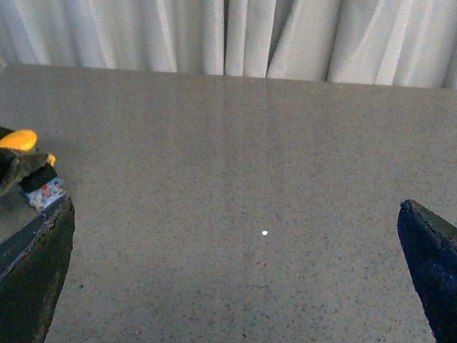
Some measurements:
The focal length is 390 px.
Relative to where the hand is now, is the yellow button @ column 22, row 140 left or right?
left
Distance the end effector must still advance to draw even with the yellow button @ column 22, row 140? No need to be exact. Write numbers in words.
two hundred thirty-four millimetres
